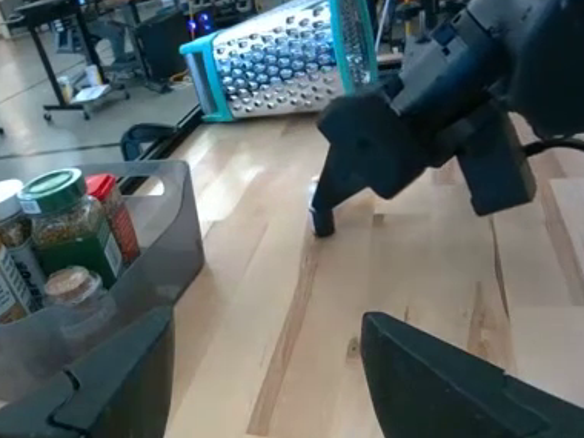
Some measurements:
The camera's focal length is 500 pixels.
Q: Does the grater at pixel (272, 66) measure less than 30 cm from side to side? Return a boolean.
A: True
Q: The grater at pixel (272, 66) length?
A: Somewhere around 23.5 cm.
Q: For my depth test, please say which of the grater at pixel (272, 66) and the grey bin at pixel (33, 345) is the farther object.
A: The grater is more distant.
